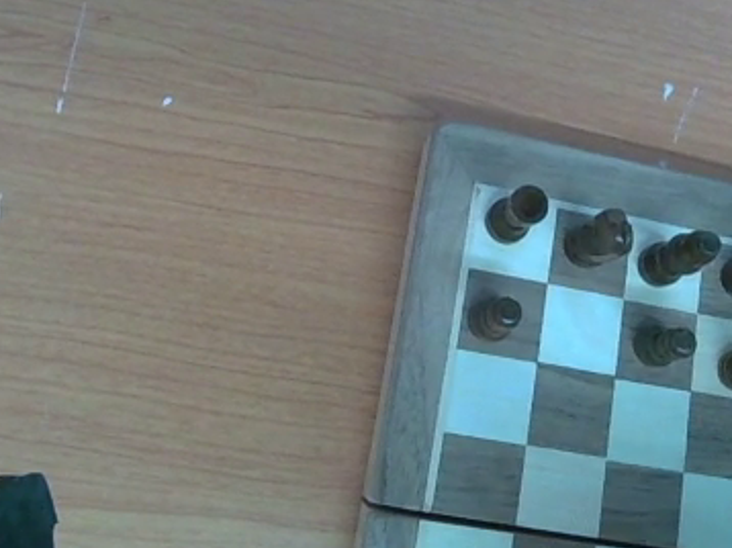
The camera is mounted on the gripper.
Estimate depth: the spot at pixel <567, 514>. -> 284 millimetres
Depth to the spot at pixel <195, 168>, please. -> 314 millimetres
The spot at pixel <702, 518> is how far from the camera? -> 289 millimetres
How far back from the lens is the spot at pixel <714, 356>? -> 299 millimetres
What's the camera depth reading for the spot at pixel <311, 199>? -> 317 millimetres
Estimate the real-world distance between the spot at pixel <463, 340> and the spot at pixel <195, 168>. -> 123 millimetres
